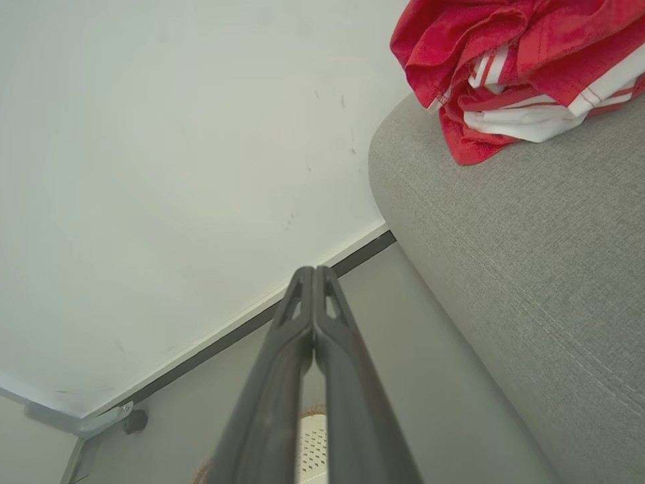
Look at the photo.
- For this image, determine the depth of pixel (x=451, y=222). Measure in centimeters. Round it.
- About 29 centimetres from the camera.
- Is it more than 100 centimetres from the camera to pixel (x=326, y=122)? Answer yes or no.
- No.
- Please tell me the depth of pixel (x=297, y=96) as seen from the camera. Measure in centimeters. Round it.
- Pixel (x=297, y=96) sits about 59 centimetres away.
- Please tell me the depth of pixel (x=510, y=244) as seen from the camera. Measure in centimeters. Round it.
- Somewhere near 23 centimetres.
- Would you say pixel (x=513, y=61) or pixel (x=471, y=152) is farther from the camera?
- Pixel (x=471, y=152) is deeper.
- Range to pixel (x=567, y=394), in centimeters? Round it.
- About 18 centimetres.
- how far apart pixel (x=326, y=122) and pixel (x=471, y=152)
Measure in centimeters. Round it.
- Looks like 37 centimetres.
